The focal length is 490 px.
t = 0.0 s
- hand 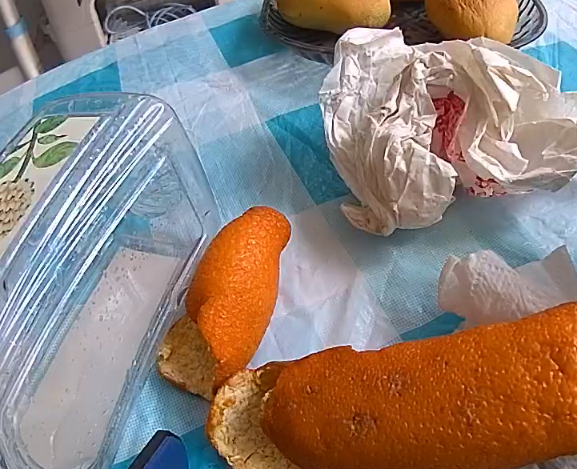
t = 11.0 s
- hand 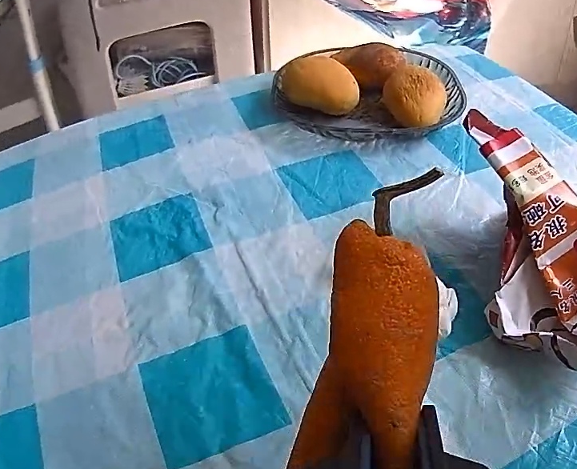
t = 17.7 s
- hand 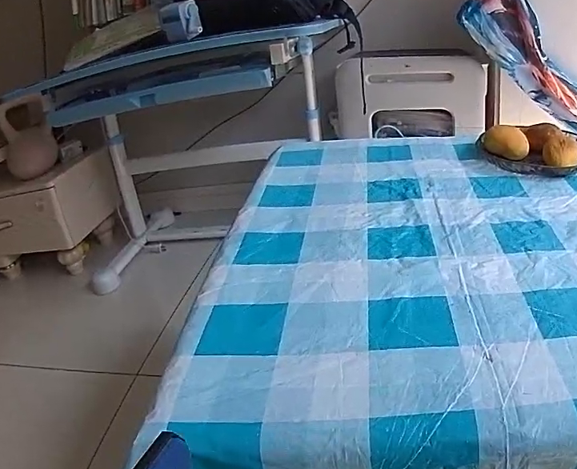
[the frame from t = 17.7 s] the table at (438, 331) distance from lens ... 0.29 metres
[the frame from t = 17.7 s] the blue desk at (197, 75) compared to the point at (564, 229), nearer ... the point at (564, 229)
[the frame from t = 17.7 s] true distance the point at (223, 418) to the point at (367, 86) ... 0.99 metres
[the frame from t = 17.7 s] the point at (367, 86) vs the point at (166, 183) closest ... the point at (367, 86)
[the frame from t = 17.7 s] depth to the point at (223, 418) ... 0.25 metres
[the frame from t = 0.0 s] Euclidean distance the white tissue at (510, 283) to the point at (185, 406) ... 0.09 metres
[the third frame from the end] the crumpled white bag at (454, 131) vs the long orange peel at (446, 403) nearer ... the long orange peel
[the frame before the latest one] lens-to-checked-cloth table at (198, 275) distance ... 0.25 metres
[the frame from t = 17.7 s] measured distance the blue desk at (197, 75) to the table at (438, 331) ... 0.83 metres
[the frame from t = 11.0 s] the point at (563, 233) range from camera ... 0.20 metres
